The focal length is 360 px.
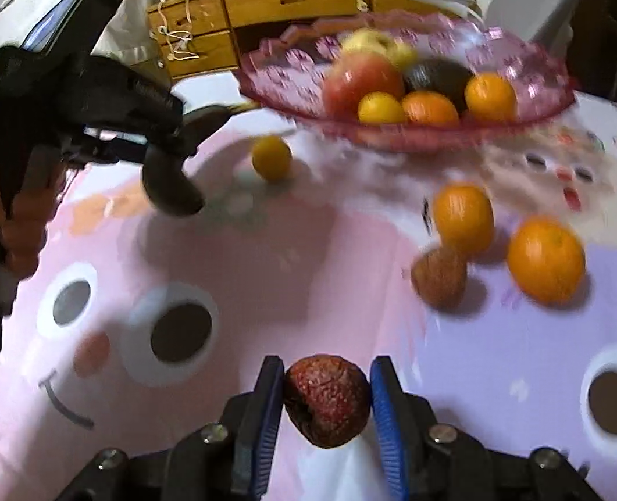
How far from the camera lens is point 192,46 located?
3.746ft

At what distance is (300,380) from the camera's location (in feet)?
0.373

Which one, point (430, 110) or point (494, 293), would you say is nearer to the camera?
point (494, 293)

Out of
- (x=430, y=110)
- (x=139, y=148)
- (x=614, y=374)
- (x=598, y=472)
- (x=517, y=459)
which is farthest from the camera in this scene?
(x=139, y=148)

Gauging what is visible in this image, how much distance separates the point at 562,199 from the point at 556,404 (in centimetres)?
15.4

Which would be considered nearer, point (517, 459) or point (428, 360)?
point (517, 459)

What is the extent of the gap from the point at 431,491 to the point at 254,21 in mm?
1306

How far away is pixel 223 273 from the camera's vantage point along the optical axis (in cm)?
21.6

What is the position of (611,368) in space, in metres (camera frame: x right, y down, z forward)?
(0.162, 0.061, 0.130)

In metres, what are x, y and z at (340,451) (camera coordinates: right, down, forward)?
(0.013, 0.089, 0.139)

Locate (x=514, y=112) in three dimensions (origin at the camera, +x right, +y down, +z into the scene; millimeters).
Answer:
(153, -108, 222)

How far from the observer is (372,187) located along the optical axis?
244mm

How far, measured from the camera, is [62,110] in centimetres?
12.3

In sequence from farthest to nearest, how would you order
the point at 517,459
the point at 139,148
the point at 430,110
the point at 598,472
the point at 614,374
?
the point at 139,148, the point at 430,110, the point at 614,374, the point at 598,472, the point at 517,459

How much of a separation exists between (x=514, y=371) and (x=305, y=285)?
0.404 ft

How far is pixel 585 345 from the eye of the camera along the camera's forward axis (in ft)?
0.468

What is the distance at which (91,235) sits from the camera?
27.1 cm

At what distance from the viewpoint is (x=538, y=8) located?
0.375 meters

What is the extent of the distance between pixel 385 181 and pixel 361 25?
220 millimetres

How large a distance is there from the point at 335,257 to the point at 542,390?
138 mm

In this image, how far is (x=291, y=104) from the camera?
0.900 feet

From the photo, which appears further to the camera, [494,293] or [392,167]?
[392,167]

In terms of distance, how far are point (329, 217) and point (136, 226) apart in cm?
15.6
